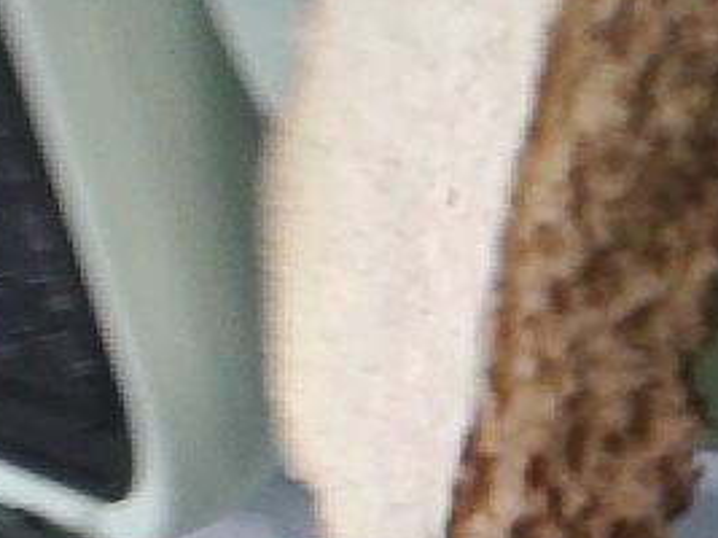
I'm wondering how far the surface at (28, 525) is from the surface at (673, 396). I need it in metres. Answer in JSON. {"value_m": 0.219}
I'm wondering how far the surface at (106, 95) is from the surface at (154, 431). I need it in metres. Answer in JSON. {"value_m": 0.056}
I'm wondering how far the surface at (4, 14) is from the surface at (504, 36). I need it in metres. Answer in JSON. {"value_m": 0.114}
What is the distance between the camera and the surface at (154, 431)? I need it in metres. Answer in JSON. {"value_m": 0.227}
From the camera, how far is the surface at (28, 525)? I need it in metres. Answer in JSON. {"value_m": 0.276}
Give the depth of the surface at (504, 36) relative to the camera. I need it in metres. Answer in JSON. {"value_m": 0.125}
